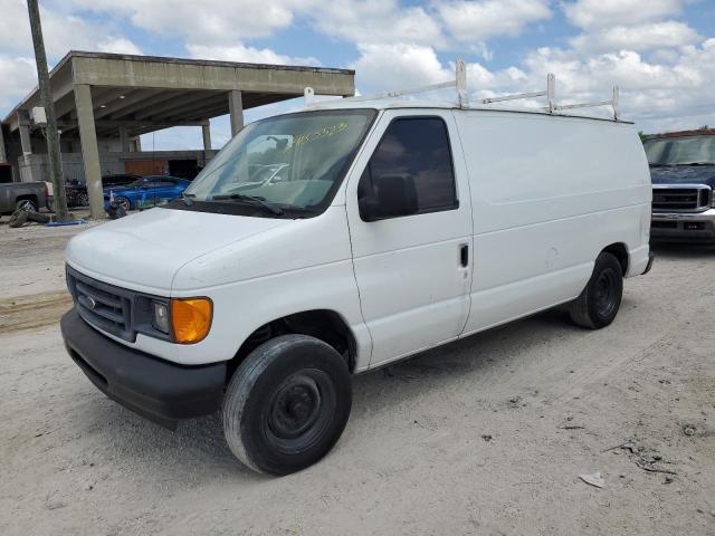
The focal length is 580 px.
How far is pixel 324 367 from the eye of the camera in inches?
127

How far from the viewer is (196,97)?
29312 mm

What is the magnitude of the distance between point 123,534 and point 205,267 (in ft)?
4.33

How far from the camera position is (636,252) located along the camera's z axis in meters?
5.85

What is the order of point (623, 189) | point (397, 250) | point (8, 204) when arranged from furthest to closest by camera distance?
point (8, 204) > point (623, 189) > point (397, 250)

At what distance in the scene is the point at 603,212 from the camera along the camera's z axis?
528 cm

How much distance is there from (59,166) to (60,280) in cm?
1138

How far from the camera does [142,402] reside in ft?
9.49

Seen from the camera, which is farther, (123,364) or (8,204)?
(8,204)

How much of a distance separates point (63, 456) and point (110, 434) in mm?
305

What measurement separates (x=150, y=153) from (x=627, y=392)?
33.8 m

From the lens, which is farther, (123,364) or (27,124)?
(27,124)

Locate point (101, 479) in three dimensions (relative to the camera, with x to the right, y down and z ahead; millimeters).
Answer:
(-1420, 1173, 3234)

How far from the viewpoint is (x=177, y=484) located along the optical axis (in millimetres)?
3193

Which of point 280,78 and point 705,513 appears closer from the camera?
point 705,513

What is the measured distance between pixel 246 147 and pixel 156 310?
1683mm

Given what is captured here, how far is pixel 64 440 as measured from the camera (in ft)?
12.0

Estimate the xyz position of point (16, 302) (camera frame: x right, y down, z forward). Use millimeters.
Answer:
(-4240, 423, 7254)

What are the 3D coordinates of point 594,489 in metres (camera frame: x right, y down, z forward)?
(1.23, 1.15, 3.02)

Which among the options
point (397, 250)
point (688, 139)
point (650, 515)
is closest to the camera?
point (650, 515)

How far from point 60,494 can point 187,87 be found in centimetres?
2301

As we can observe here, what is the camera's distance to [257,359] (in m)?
3.01

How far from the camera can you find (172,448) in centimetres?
358
